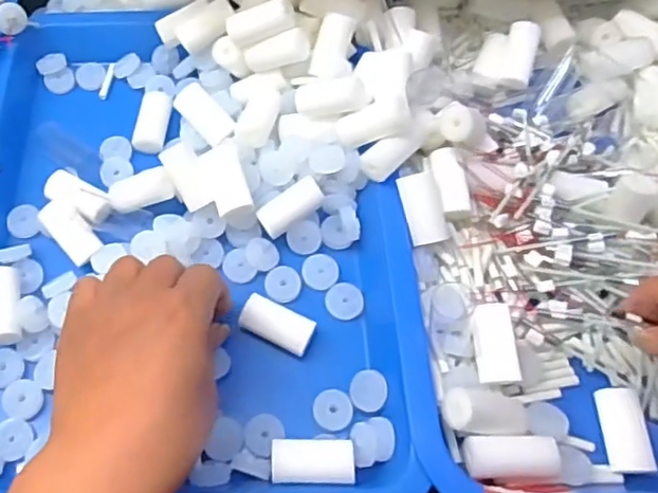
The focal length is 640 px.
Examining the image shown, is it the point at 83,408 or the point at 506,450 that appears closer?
the point at 83,408

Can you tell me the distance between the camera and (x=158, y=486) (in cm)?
25.6

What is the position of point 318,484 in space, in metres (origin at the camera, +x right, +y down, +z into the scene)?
(-0.007, 0.113, 0.317)

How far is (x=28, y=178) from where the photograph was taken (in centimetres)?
40.0

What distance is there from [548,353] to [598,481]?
0.07 m

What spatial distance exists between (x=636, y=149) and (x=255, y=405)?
11.30 inches

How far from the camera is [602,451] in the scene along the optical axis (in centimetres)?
36.0

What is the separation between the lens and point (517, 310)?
1.259 ft

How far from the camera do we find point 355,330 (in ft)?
1.23

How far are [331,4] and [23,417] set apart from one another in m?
0.31

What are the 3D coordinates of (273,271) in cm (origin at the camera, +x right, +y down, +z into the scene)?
(-3.4, 1.4, 38.0)

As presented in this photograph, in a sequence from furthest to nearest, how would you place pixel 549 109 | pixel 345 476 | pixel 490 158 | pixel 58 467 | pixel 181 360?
pixel 549 109
pixel 490 158
pixel 345 476
pixel 181 360
pixel 58 467

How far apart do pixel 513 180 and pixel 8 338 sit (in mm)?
301

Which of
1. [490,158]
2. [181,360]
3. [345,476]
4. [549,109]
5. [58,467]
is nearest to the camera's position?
[58,467]

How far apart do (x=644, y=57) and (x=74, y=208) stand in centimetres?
37.8

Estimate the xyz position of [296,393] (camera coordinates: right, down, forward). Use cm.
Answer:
(-2.0, 7.9, 35.6)

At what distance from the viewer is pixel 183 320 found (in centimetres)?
27.9

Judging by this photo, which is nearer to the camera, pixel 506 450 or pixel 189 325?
pixel 189 325

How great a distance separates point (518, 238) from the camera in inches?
15.47

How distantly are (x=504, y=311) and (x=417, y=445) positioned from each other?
0.285ft

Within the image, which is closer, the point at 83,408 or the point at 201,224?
the point at 83,408

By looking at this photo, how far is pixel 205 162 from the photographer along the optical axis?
0.37 meters

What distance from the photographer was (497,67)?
44.0cm
